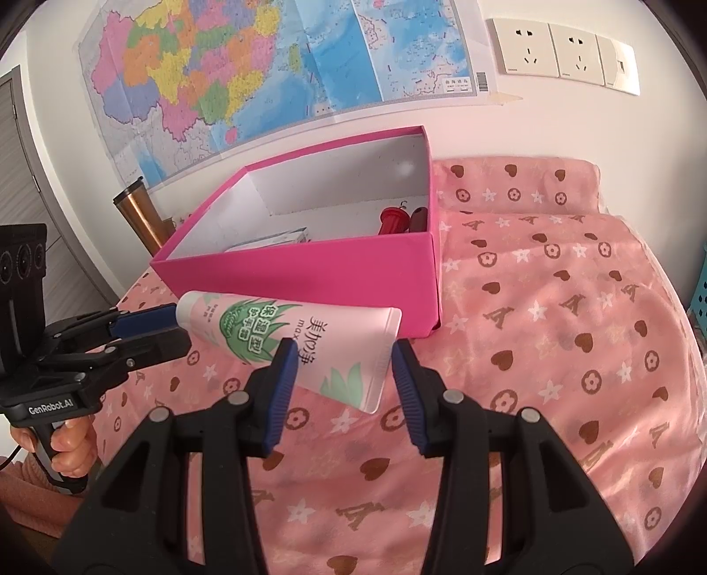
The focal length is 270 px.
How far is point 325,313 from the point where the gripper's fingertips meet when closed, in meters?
0.02

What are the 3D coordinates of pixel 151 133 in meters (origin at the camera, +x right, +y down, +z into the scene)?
(-0.444, -0.332, 0.448)

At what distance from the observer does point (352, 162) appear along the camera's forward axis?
364 mm

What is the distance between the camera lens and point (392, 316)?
0.426 feet

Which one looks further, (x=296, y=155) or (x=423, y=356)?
(x=296, y=155)

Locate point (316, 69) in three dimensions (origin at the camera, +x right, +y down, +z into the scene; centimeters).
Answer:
(-3.8, -29.7, 30.5)

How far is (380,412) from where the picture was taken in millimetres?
177

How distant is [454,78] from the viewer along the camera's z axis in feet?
0.87

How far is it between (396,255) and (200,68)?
0.48 metres

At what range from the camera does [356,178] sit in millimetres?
381

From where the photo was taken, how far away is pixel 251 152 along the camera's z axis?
432 mm

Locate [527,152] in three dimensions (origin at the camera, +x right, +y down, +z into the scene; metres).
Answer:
(0.266, -0.178, 0.293)

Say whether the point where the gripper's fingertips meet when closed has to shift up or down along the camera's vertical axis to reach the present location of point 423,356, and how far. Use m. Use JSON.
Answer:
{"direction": "down", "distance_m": 0.026}

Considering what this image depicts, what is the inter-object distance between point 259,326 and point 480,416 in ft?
0.37

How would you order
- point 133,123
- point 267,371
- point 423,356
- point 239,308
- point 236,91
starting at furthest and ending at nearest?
point 133,123 → point 236,91 → point 423,356 → point 239,308 → point 267,371

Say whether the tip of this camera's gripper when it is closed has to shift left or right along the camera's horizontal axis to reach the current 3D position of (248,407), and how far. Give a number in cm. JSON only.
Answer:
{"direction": "left", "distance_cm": 3.0}

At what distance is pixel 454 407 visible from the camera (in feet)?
0.23

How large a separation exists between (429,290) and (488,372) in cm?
7.9

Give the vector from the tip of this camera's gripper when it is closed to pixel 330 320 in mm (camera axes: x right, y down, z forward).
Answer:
(-7, -15, 3)

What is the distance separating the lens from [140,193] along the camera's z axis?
17.26 inches

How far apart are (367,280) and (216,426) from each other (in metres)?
0.14

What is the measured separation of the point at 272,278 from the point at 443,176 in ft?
0.91

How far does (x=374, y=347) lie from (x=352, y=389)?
2.2 cm

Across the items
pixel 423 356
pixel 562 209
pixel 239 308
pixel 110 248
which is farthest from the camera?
pixel 110 248

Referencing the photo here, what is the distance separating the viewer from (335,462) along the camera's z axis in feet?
0.51

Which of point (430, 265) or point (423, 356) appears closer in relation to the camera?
point (430, 265)

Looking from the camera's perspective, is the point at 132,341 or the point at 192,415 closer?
the point at 192,415
